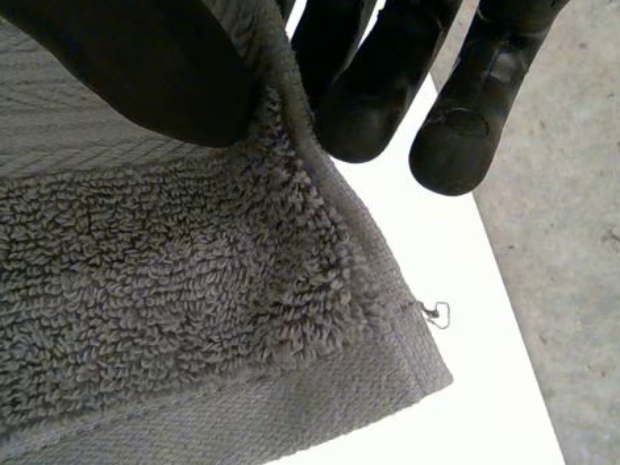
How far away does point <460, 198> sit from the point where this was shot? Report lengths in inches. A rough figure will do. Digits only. 21
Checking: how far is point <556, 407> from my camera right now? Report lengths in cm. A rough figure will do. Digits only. 54
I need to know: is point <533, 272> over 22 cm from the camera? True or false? True
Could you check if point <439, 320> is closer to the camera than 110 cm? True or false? True
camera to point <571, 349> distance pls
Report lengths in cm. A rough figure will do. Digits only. 52
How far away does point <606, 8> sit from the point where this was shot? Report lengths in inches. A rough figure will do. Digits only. 18
